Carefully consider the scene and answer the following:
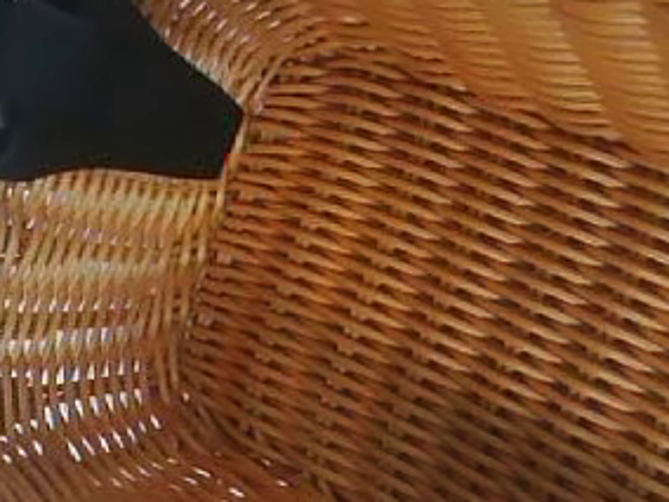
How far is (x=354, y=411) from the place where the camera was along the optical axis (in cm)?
33.6

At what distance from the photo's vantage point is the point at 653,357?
0.973 feet

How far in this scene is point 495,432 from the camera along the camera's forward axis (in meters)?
0.316

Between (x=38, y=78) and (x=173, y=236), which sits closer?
(x=38, y=78)

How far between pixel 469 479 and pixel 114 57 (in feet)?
0.461

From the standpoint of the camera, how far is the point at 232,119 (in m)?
0.352

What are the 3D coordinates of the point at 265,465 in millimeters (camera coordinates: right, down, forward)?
(-20, 62, 353)

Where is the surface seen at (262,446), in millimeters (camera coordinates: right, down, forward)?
(-20, 56, 350)

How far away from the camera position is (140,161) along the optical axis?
12.80 inches

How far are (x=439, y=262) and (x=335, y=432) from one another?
5.6 cm

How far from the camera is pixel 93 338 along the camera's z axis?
0.353 metres

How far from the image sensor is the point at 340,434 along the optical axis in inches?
13.32

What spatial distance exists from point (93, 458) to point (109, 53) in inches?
4.49

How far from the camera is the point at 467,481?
1.045 ft

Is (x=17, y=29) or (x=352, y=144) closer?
(x=17, y=29)

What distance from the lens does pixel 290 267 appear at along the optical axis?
1.146 ft

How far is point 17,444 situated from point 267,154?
108 mm

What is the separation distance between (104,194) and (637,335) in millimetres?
147

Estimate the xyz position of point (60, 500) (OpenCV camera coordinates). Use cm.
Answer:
(-7.0, 6.4, 31.0)

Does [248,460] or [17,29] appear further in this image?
[248,460]
